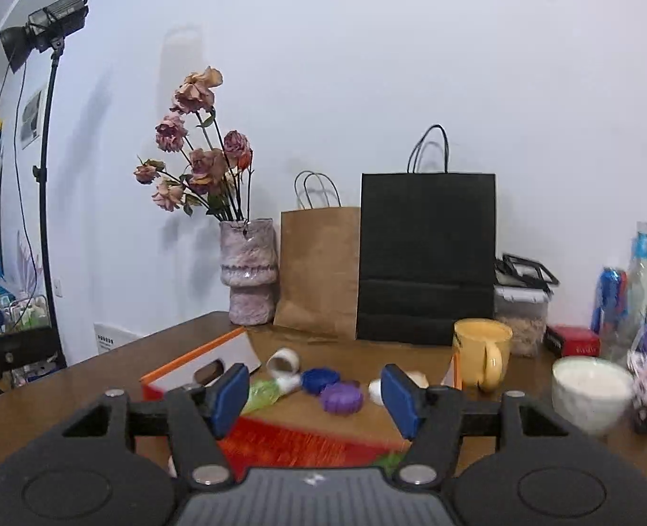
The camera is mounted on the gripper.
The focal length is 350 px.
Is the surface at [244, 301] more distant from the camera than 30 cm? Return a boolean. -> true
Depth-wise, how much farther is the surface at [171, 35] than the surface at [401, 283]? -> 30.4 cm
Looking at this photo, what's the depth of the surface at [31, 209]? -> 150.1 cm
How far does the surface at [521, 78] sit from the surface at [31, 209]? -> 228.5 cm
how much further back is the surface at [388, 17] compared to the surface at [32, 388] -> 26.9 cm
